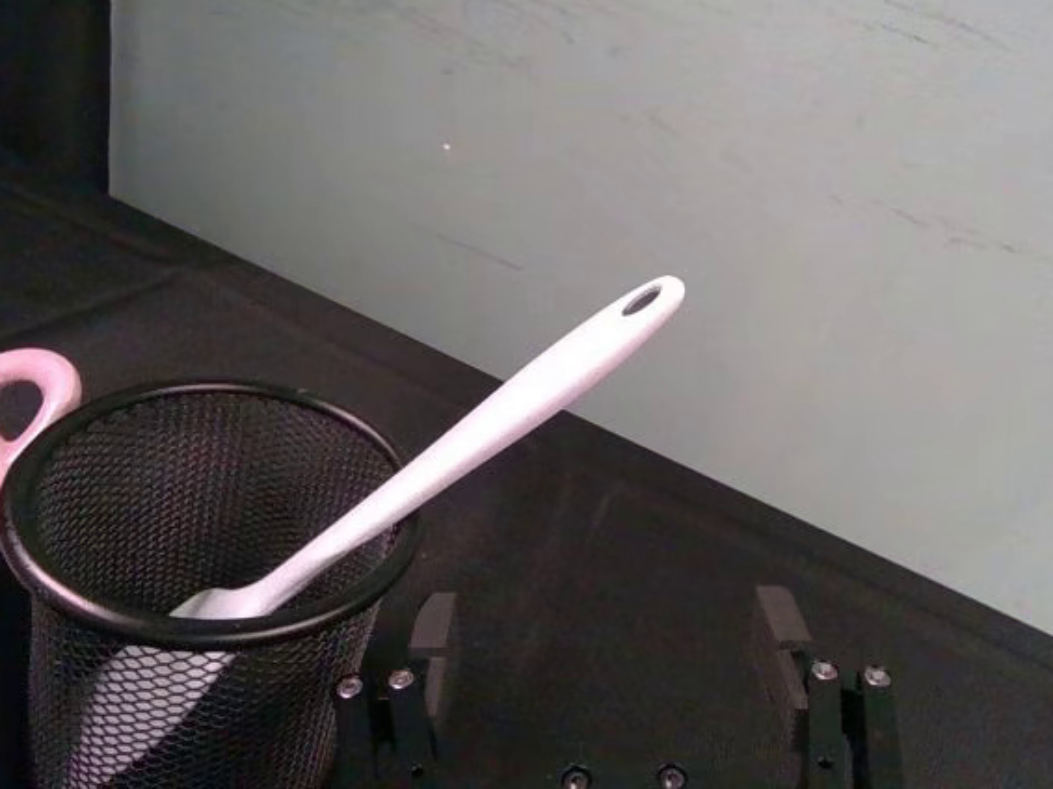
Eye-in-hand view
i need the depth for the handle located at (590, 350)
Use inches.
6.5 in

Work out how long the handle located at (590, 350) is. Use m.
0.132 m

